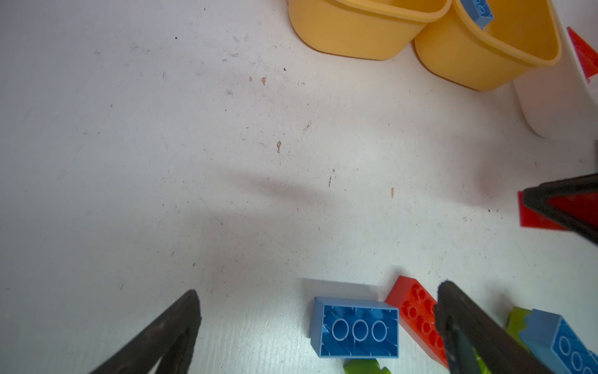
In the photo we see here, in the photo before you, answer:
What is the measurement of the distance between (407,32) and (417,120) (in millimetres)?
86

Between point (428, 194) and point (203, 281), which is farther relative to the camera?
point (428, 194)

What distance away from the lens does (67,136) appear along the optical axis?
150 millimetres

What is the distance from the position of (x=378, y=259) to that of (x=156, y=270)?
179 millimetres

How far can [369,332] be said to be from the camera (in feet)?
0.52

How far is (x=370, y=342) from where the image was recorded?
0.519 ft

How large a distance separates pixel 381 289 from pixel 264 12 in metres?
0.28

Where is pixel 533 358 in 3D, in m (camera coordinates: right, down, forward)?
(0.061, 0.043, 0.055)

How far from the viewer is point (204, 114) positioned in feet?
0.59

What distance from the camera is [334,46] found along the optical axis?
0.21 metres

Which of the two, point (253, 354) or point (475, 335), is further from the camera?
point (253, 354)

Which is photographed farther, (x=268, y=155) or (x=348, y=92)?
(x=348, y=92)

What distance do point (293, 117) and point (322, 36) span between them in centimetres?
7.9

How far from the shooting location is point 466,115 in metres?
0.27

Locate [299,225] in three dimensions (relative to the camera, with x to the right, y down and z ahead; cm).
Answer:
(-0.1, 3.4, 18.1)

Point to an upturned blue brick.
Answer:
(354, 329)

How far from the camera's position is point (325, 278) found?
6.96 inches

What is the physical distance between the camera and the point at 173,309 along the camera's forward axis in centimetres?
7.6
